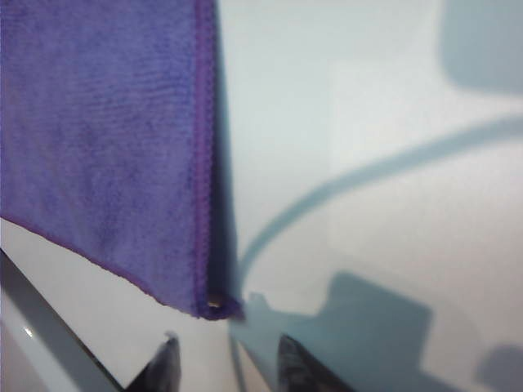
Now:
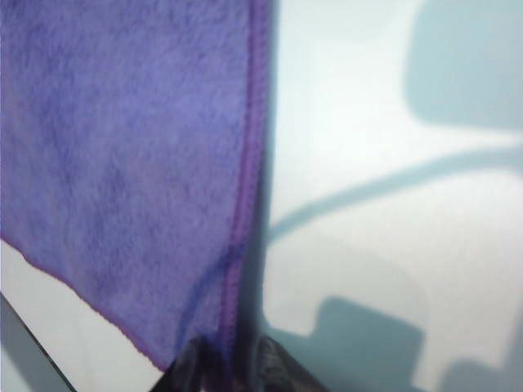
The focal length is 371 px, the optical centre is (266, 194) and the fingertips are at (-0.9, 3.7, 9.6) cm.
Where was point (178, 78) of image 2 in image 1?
[135, 23]
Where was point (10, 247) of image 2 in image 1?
[30, 232]
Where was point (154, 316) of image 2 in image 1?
[148, 257]
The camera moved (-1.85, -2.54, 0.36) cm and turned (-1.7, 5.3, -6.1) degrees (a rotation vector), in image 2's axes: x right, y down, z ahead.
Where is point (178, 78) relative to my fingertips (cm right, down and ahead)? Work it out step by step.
Same point in image 1: (135, 23)
Lens distortion: small
With the camera's turn undone = (135, 23) rotated by (1.7, -5.3, 6.1) degrees = (114, -13)
Shift in y = -13 - 78 = -91 px
Pixels from centre = -13 - 194 = -207 px
Depth = (focal length * move down - pixels from centre * move ahead) / shift = (371 * (-2.54) - (-207) * 0.36) / (-91) = (-942.34 - (-74.52)) / (-91) = -867.82 / (-91) = 9.5 cm
Right of the camera = (x - centre x) * depth / focal length = (178 - 266) * 9.5 / 371 = -2.3 cm
Down from the camera = (y - centre y) * depth / focal length = (78 - 194) * 9.5 / 371 = -3.0 cm
Offset = (right, down, depth) - fingertips = (-2.3, -3.0, 9.5) - (-0.9, 3.7, 9.6) = (-1.4, -6.7, -0.1) cm
Between the fingers? no
